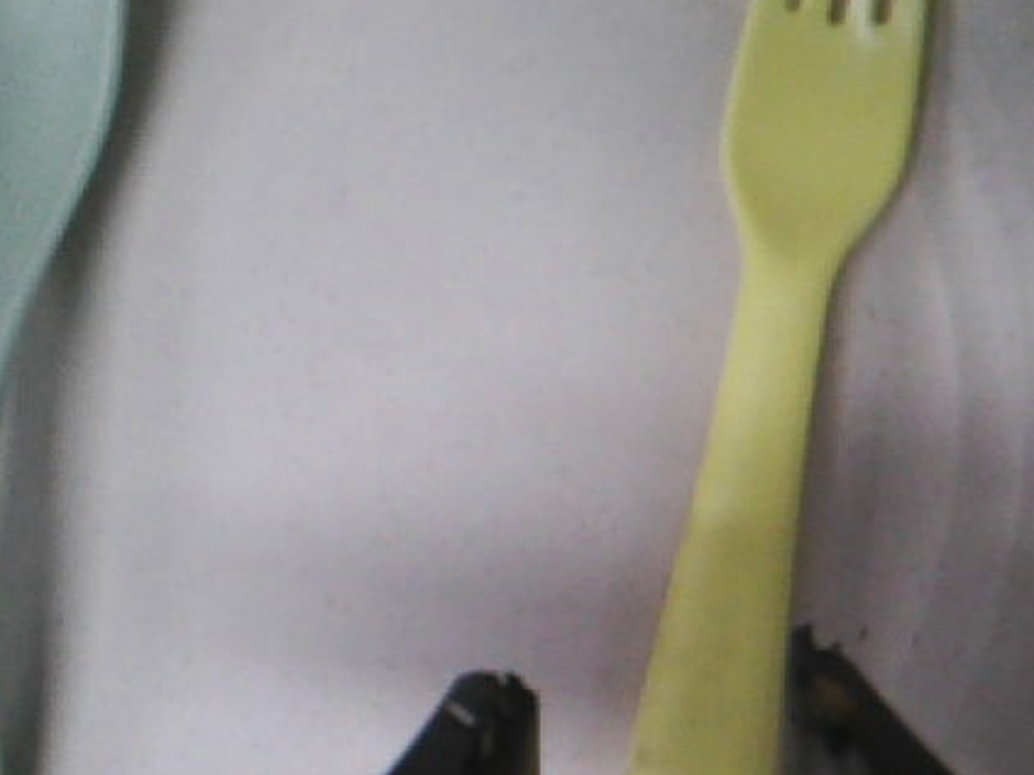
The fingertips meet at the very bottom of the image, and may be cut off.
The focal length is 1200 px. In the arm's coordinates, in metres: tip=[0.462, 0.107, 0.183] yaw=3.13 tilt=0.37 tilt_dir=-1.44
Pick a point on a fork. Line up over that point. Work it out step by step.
Fork: pixel (827, 77)
Going straight down, the gripper lands at: (681, 660)
Offset right in the picture ≈ 0.022 m
Offset up in the picture ≈ 0.078 m
Picture right, in the arm's axes = (cos(yaw), sin(yaw)) = (cos(3.13), sin(3.13)) = (-1.000, 0.012)
Picture up, in the arm's axes = (-sin(yaw), cos(yaw)) = (-0.012, -1.000)
Move = offset right × picture right + offset up × picture up = 0.022 × (-1.000, 0.012) + 0.078 × (-0.012, -1.000) = (-0.023, -0.078) m
New position = tip + move = (0.462, 0.107) + (-0.023, -0.078) = (0.439, 0.029) m
Length of the move = √((-0.023)² + (-0.078)²) = 0.081 m
Lined up before moving (within 0.02 m)? 0.081 ≥ 0.02, so no
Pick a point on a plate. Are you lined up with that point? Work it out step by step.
Plate: pixel (365, 375)
Going straight down, the gripper lands at: (681, 660)
Offset right in the picture ≈ -0.044 m
Offset up in the picture ≈ 0.040 m
Picture right, in the arm's axes = (cos(yaw), sin(yaw)) = (cos(3.13), sin(3.13)) = (-1.000, 0.012)
Picture up, in the arm's axes = (-sin(yaw), cos(yaw)) = (-0.012, -1.000)
Move = offset right × picture right + offset up × picture up = -0.044 × (-1.000, 0.012) + 0.040 × (-0.012, -1.000) = (0.044, -0.041) m
New position = tip + move = (0.462, 0.107) + (0.044, -0.041) = (0.506, 0.066) m
Length of the move = √(0.044² + (-0.041)²) = 0.060 m
Lined up (within 0.02 m)? 0.060 ≥ 0.02, so no
